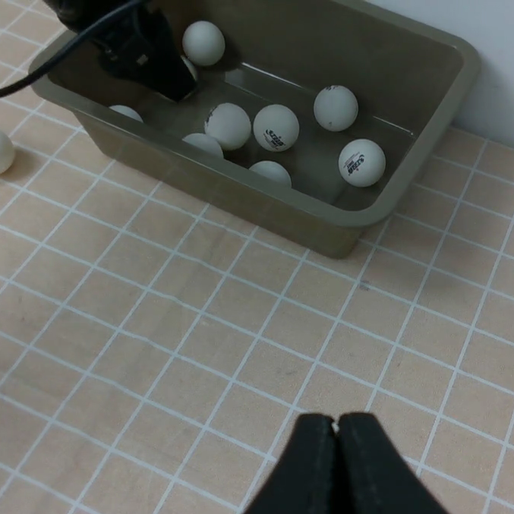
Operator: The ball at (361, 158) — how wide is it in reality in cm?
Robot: Just about 3.8cm.
